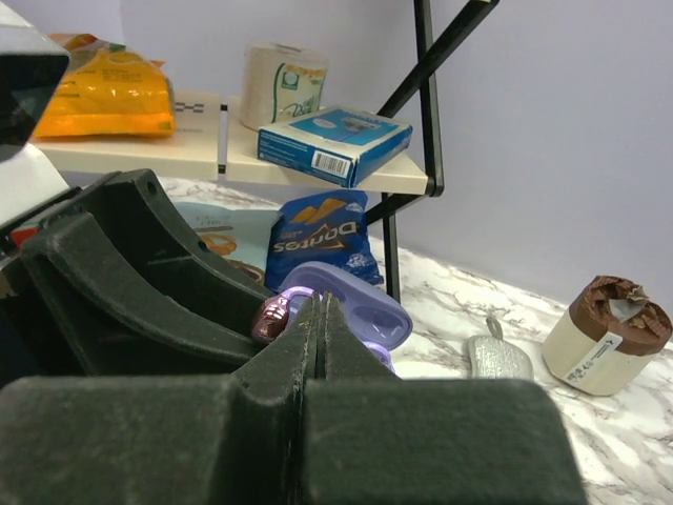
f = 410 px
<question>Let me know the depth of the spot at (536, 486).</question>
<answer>~2.9 centimeters.</answer>
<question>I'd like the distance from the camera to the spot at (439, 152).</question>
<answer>~50.2 centimeters.</answer>
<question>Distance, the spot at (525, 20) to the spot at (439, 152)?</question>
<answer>~24.6 centimeters.</answer>
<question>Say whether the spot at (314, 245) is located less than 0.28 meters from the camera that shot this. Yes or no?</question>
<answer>No.</answer>
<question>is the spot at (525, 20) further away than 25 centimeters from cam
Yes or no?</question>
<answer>Yes.</answer>
